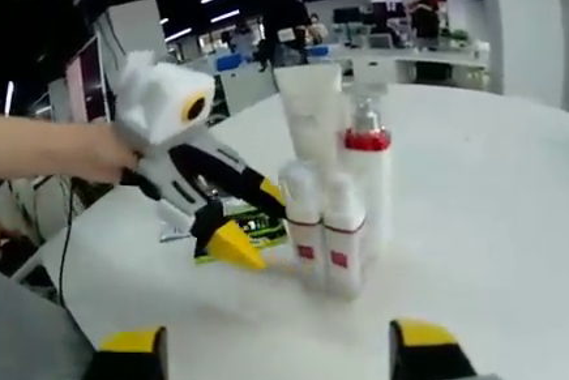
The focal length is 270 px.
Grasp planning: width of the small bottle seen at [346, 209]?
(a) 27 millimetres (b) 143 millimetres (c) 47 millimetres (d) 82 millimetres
a
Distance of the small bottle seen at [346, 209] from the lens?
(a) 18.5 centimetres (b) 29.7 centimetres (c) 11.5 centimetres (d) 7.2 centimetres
a
